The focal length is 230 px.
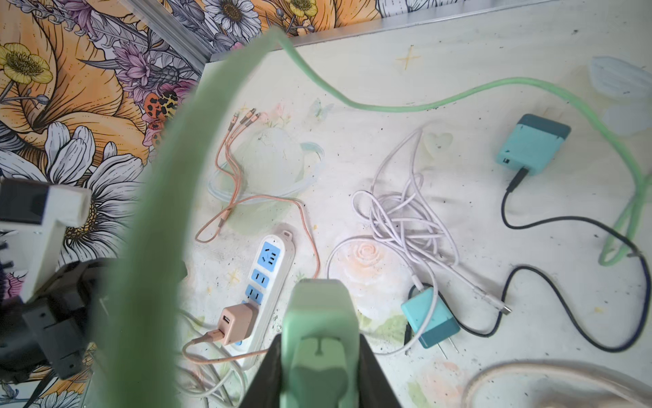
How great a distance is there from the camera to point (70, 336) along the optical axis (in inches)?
7.01

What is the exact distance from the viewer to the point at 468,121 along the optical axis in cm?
27.9

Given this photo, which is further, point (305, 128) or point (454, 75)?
point (305, 128)

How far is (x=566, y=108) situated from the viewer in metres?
0.239

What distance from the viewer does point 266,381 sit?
68mm

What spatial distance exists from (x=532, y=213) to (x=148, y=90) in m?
0.765

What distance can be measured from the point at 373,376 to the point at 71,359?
0.247 meters

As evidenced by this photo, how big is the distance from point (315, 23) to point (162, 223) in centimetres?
51.2

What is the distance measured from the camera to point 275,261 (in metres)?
0.335

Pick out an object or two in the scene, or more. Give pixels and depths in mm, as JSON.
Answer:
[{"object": "light green plug", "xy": [319, 318], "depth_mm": 76}, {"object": "pink charger", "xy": [238, 323], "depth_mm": 299}]

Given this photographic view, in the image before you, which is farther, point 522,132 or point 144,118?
point 144,118

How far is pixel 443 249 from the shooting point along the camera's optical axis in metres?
0.265

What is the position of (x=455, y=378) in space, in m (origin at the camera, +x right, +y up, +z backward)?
(0.141, -0.158, -0.237)

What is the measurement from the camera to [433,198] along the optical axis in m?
0.281

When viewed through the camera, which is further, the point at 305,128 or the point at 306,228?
the point at 305,128

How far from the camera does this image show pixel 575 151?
0.750 ft

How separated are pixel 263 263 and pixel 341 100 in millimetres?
272

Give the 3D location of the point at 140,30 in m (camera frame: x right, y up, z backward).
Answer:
(-0.408, 0.396, -0.522)
